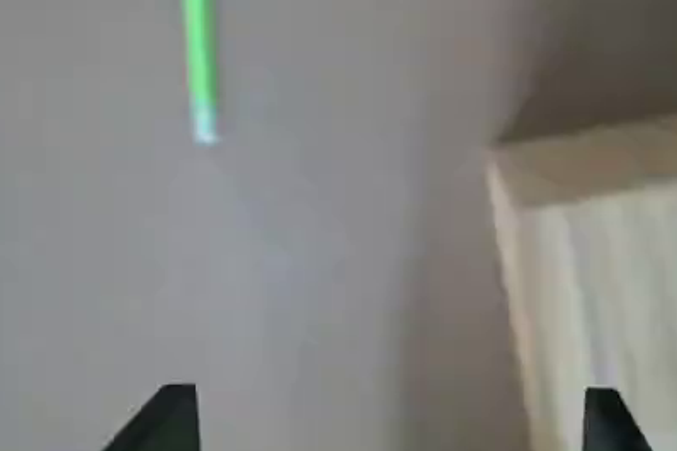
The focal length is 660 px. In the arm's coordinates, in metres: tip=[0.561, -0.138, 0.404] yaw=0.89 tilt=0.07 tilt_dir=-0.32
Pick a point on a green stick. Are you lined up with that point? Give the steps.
Green stick: pixel (198, 55)
Spot straight below the gripper: (415, 151)
Gap right in the image ~ -0.174 m
Gap up in the image ~ 0.079 m
Image right, in the arm's axes = (cos(yaw), sin(yaw)) = (cos(0.89), sin(0.89)) = (0.629, 0.777)
Image up, in the arm's axes = (-sin(yaw), cos(yaw)) = (-0.777, 0.629)
Move = gap right * image right + gap up * image up = -0.174 * (0.629, 0.777) + 0.079 * (-0.777, 0.629) = (-0.171, -0.086) m
New position = tip + move = (0.561, -0.138) + (-0.171, -0.086) = (0.390, -0.224) m
Length of the move = sqrt((-0.171)**2 + (-0.086)**2) = 0.191 m
Lined up (within 0.02 m)? 0.191 >= 0.02, so no
